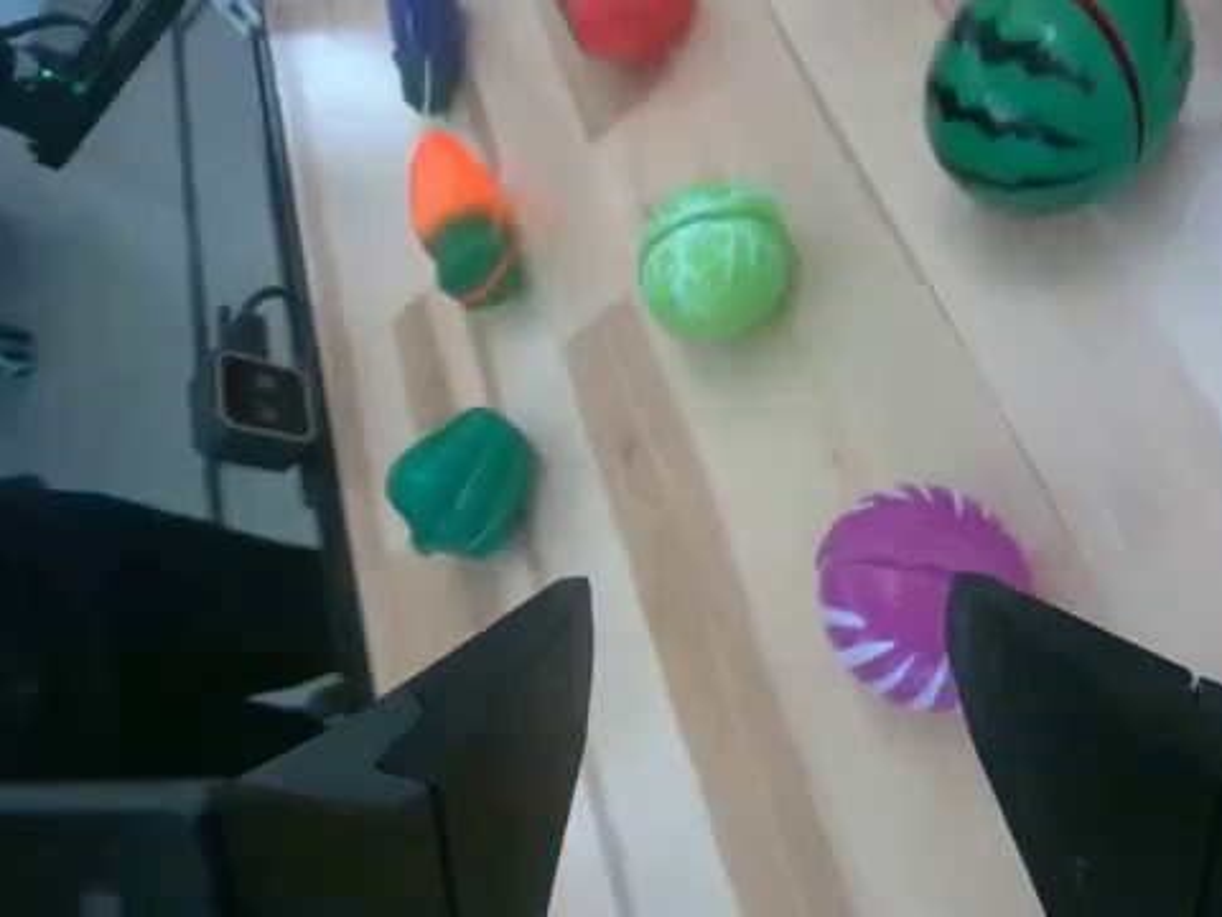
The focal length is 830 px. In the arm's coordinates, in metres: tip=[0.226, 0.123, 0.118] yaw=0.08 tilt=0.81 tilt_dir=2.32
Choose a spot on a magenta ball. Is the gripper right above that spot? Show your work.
Magenta ball: pixel (920, 533)
Where the gripper would land: (1004, 637)
Gap right in the image ≈ -0.007 m
Gap up in the image ≈ 0.022 m
Image right, in the arm's axes = (cos(yaw), sin(yaw)) = (cos(0.08), sin(0.08)) = (0.997, 0.080)
Image up, in the arm's axes = (-sin(yaw), cos(yaw)) = (-0.080, 0.997)
Move = gap right × image right + gap up × image up = -0.007 × (0.997, 0.080) + 0.022 × (-0.080, 0.997) = (-0.009, 0.021) m
New position = tip + move = (0.226, 0.123) + (-0.009, 0.021) = (0.217, 0.144) m
Distance to move = √((-0.009)² + 0.021²) = 0.023 m
Lined up (within 0.02 m)? 0.023 ≥ 0.02, so no
